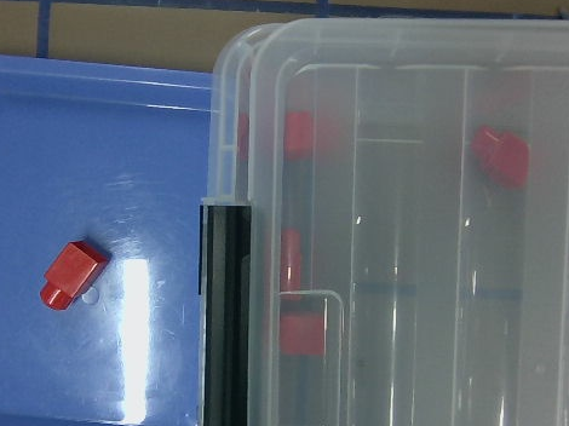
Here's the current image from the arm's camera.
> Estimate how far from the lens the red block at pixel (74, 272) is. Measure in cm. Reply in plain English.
The red block at pixel (74, 272) lies at roughly 45.9 cm from the camera.
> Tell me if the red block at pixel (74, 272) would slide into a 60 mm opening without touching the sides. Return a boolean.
True
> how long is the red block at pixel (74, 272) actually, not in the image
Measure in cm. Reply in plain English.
Along its longest axis, the red block at pixel (74, 272) measures 6.1 cm.
